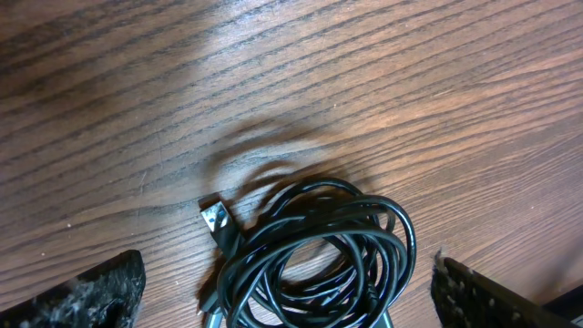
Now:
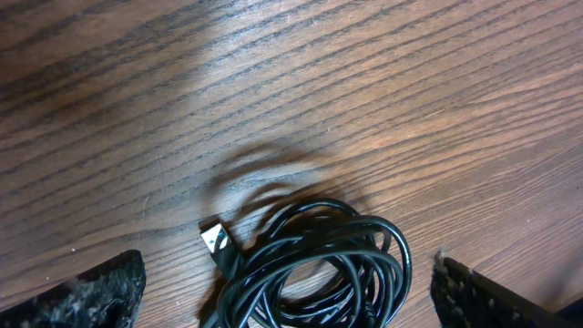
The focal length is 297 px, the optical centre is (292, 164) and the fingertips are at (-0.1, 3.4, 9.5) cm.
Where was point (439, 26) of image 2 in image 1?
out of view
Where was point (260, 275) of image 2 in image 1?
[260, 254]
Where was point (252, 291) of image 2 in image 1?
[253, 271]
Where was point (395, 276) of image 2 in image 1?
[400, 257]
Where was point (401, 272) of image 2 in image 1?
[405, 254]
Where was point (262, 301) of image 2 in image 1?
[263, 281]
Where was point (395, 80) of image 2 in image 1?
[405, 55]
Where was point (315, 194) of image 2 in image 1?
[319, 174]
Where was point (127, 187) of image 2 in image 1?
[124, 161]
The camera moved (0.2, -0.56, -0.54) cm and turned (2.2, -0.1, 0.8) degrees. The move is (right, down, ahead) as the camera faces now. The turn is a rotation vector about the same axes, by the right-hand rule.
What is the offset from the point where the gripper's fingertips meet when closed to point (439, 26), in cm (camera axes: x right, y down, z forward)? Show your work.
Same point in image 1: out of view, so can't triangulate
Depth by eye ≈ 15.0 cm
Right of the camera = (x − centre x) × depth / focal length = (439 − 292) × 15.0 / 297 = 7.4 cm
Down from the camera = (y − centre y) × depth / focal length = (26 − 164) × 15.0 / 297 = -7.0 cm
Offset = (right, down, depth) − fingertips = (7.4, -7.0, 15.0) − (-0.1, 3.4, 9.5) = (7.5, -10.4, 5.5) cm
Between the fingers? no
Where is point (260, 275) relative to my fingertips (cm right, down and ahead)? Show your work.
Same point in image 1: (260, 254)
Lens distortion: small
With the camera's turn undone = (260, 254) rotated by (-2.2, 0.1, -0.8) degrees = (261, 267)
Shift in y = 267 − 275 = -8 px, too small to triangulate
Depth by eye ≈ 12.5 cm
Right of the camera = (x − centre x) × depth / focal length = (260 − 292) × 12.5 / 297 = -1.3 cm
Down from the camera = (y − centre y) × depth / focal length = (275 − 164) × 12.5 / 297 = 4.7 cm
Offset = (right, down, depth) − fingertips = (-1.3, 4.7, 12.5) − (-0.1, 3.4, 9.5) = (-1.2, 1.3, 3.0) cm
Between the fingers? no
